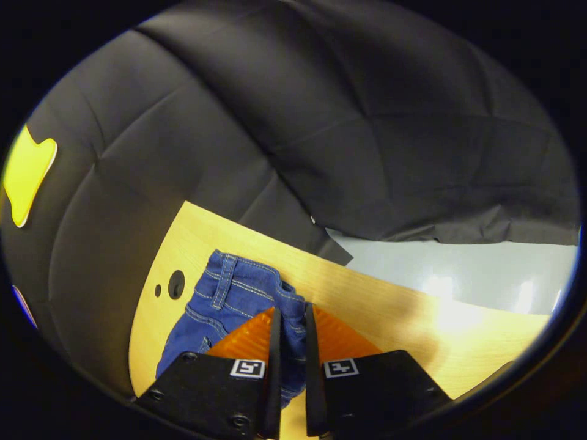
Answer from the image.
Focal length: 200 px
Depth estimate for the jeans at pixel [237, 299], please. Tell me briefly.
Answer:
The depth of the jeans at pixel [237, 299] is 15.0 centimetres.
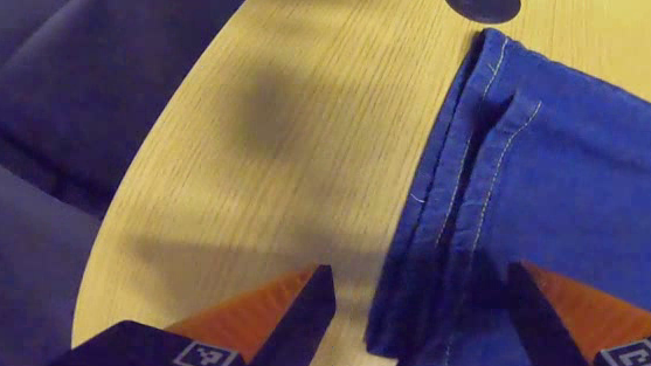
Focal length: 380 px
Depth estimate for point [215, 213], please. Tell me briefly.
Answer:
The depth of point [215, 213] is 18.2 centimetres.
